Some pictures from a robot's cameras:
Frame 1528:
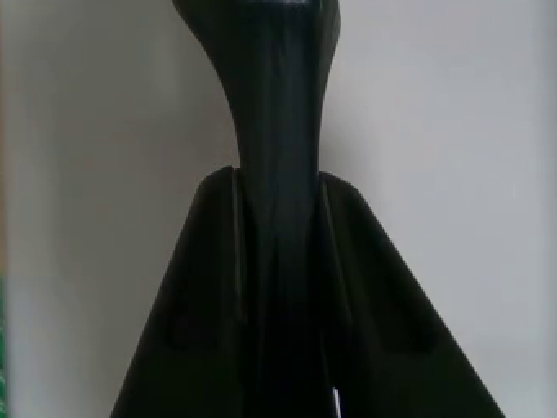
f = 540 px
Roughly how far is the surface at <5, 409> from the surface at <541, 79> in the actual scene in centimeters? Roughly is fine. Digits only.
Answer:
23
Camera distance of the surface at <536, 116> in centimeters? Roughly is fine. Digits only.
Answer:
22
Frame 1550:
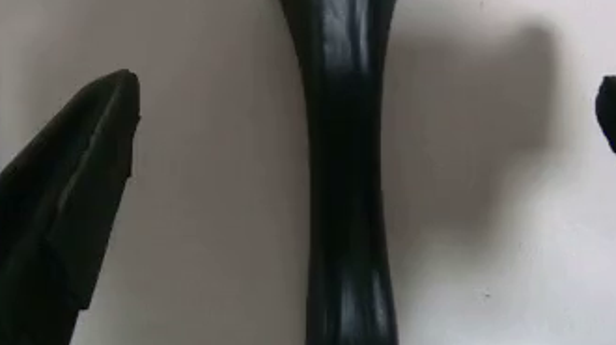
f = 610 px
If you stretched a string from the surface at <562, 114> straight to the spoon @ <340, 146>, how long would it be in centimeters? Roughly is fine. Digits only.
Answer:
6
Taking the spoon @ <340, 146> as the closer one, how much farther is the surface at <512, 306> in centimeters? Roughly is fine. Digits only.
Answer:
3
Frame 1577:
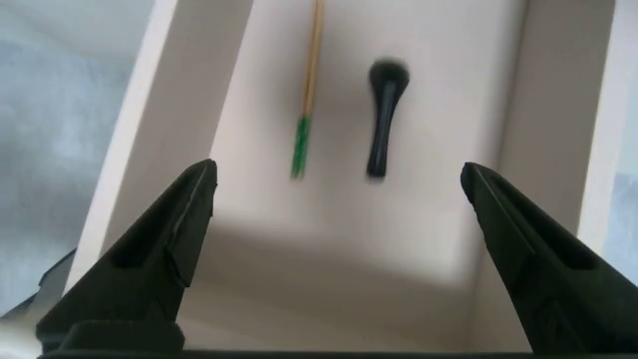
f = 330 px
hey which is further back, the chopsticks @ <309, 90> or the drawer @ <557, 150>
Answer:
chopsticks
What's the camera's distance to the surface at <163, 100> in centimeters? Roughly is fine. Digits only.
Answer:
28
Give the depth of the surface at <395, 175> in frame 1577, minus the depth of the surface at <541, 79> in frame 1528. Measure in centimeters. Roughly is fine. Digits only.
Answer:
17
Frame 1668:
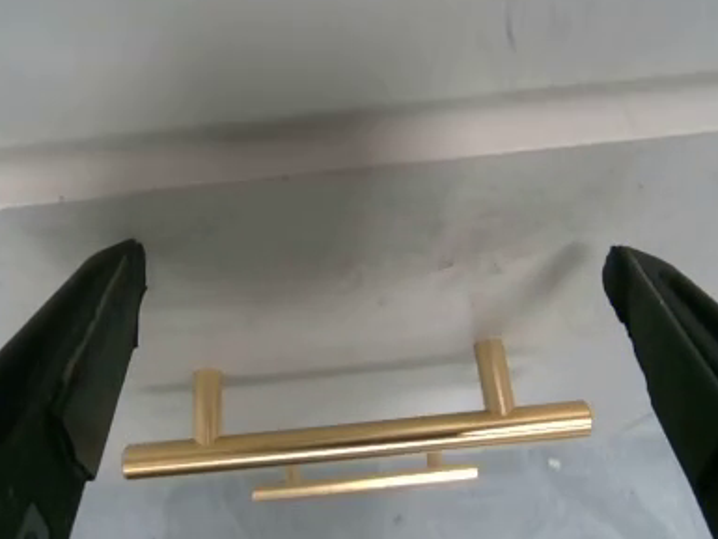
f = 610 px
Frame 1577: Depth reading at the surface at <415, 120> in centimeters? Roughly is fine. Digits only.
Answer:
40
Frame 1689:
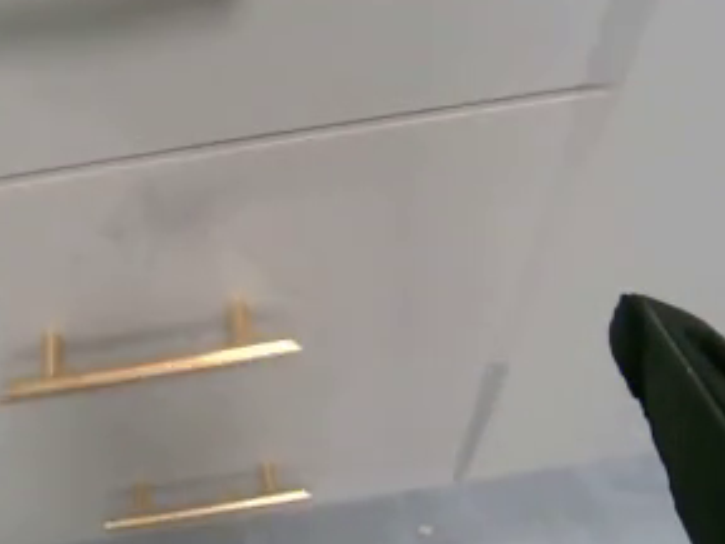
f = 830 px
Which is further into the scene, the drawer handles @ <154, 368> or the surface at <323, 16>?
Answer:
drawer handles @ <154, 368>
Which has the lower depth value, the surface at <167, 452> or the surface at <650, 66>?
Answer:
surface at <650, 66>
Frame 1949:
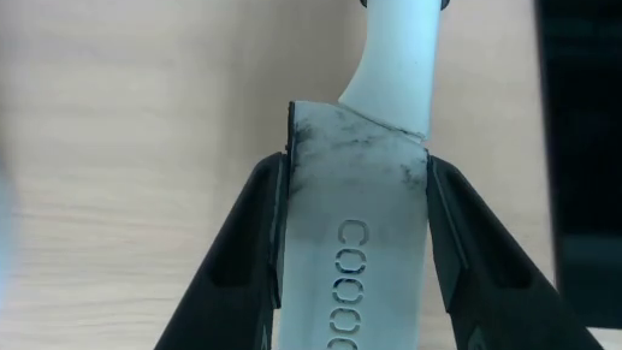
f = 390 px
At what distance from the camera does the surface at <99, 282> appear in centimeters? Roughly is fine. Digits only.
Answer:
27
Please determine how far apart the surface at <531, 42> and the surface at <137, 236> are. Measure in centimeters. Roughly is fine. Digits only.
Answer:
31
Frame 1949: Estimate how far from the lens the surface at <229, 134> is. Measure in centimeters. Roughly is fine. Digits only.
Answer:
28
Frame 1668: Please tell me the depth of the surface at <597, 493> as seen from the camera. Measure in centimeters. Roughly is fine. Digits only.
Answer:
64
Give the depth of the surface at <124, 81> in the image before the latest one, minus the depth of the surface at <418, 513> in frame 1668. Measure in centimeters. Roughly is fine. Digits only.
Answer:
-30
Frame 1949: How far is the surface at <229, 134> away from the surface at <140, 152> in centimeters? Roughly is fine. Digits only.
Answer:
7
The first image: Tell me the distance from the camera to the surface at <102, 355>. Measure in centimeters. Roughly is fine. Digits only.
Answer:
19
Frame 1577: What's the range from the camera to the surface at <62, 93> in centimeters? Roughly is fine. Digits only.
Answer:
90
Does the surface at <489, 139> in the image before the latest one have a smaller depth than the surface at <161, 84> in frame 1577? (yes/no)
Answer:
No
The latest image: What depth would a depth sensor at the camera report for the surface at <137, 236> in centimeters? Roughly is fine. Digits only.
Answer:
28
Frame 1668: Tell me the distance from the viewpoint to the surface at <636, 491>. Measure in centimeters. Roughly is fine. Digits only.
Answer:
63
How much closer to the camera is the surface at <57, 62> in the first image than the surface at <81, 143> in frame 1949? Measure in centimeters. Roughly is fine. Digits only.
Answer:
9
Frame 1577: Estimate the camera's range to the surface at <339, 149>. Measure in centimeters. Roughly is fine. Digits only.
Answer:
39
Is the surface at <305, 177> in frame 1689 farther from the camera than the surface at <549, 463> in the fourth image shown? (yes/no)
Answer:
No
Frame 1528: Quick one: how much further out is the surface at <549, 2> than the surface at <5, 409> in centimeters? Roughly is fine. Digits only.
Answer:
4
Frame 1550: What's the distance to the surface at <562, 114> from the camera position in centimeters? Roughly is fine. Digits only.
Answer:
16
